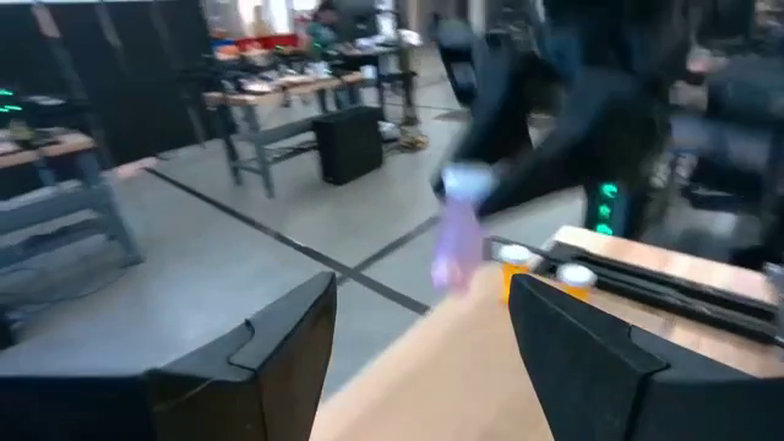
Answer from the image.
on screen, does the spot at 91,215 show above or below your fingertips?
above

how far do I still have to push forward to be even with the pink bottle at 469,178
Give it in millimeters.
72 mm

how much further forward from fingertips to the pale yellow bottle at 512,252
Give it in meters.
0.275 m

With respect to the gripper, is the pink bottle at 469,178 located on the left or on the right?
right

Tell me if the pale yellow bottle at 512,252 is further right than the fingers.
yes

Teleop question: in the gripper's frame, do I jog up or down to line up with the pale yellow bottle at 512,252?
down

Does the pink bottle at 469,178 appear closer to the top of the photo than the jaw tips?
yes

